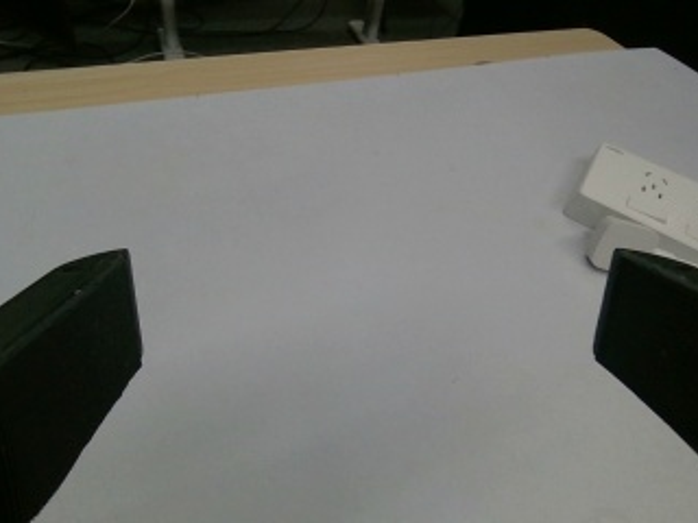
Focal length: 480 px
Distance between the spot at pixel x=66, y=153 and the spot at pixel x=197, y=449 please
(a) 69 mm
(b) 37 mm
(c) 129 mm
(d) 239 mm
(d) 239 mm
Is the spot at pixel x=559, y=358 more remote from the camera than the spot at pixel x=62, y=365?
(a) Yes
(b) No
(a) Yes
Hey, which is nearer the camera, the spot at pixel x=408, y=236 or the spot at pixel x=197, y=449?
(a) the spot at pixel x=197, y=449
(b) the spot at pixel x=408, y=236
(a) the spot at pixel x=197, y=449
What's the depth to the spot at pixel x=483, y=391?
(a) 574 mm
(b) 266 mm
(b) 266 mm
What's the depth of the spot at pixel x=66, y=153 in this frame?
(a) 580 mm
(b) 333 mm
(b) 333 mm
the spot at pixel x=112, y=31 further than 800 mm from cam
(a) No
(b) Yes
(b) Yes
